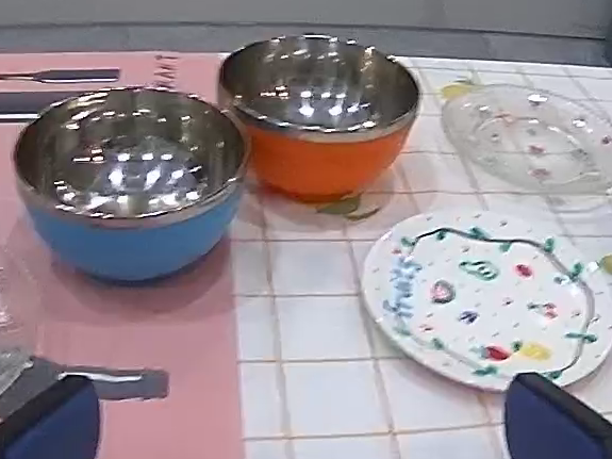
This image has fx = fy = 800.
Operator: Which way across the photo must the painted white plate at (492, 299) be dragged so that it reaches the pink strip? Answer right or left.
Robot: Left
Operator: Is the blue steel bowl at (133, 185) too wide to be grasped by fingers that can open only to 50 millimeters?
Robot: Yes
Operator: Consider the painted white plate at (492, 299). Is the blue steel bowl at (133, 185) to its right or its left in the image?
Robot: Left
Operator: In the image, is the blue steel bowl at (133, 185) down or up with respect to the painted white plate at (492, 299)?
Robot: Up
